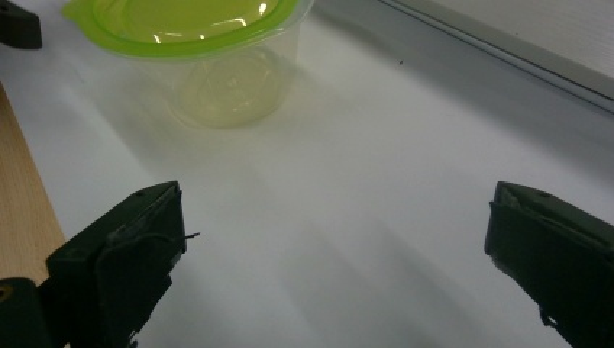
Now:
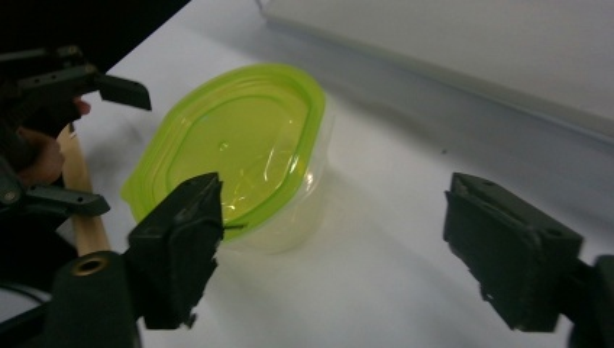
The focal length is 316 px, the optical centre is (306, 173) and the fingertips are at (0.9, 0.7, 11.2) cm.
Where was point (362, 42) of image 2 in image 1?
out of view
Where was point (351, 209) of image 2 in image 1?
[312, 98]
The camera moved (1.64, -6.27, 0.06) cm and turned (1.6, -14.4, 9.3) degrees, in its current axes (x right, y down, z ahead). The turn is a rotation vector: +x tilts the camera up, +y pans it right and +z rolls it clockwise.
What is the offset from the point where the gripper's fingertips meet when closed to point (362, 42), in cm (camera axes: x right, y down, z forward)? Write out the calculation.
Match in image 1: out of view, so can't triangulate
Estimated depth ≈ 22.6 cm
Right of the camera = (x − centre x) × depth ÷ focal length = (362 − 306) × 22.6 ÷ 316 = 4.0 cm
Down from the camera = (y − centre y) × depth ÷ focal length = (42 − 173) × 22.6 ÷ 316 = -9.4 cm
Offset = (right, down, depth) − fingertips = (4.0, -9.4, 22.6) − (0.9, 0.7, 11.2) = (3.1, -10.1, 11.4) cm
Is that point where the fingertips would close? no
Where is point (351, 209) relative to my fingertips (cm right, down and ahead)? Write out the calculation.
Match in image 1: (312, 98)
Lens distortion: small
Corrected for the turn = (312, 98) rotated by (-1.6, 14.4, -9.3) degrees = (381, 98)
Shift in y = 98 − 209 = -111 px
Pixels from centre = 98 − 173 = -75 px
Depth = (focal length × move down − pixels from centre × move ahead) ÷ shift = (316 × (-6.27) − (-75) × 0.06) ÷ (-111) = (-1981.32 − (-4.5)) ÷ (-111) = -1976.82 ÷ (-111) = 17.8 cm
Right of the camera = (x − centre x) × depth ÷ focal length = (351 − 306) × 17.8 ÷ 316 = 2.5 cm
Down from the camera = (y − centre y) × depth ÷ focal length = (209 − 173) × 17.8 ÷ 316 = 2.0 cm
Offset = (right, down, depth) − fingertips = (2.5, 2.0, 17.8) − (0.9, 0.7, 11.2) = (1.6, 1.3, 6.6) cm
Is that point where the fingertips would close? no
